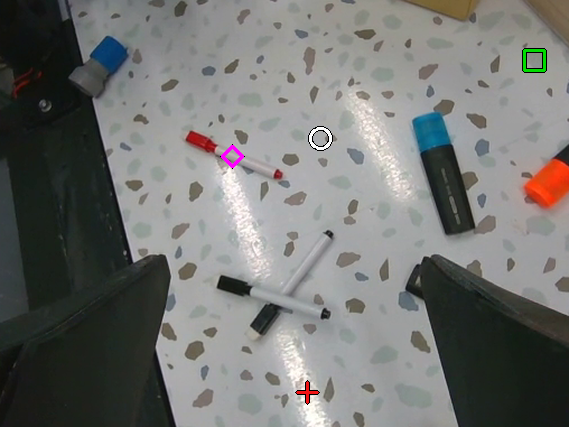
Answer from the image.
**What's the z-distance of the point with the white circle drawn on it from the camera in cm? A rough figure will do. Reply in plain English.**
The point with the white circle drawn on it sits 41cm from the camera.

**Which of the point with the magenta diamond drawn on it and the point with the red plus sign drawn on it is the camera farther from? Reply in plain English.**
Between the point with the magenta diamond drawn on it and the point with the red plus sign drawn on it, the more distant from the lens is the point with the magenta diamond drawn on it.

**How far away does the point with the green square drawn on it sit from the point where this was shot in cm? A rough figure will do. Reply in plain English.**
The camera is separated from the point with the green square drawn on it by 38cm.

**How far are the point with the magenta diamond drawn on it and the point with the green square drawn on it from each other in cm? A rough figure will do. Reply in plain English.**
The distance of the point with the magenta diamond drawn on it from the point with the green square drawn on it is about 29cm.

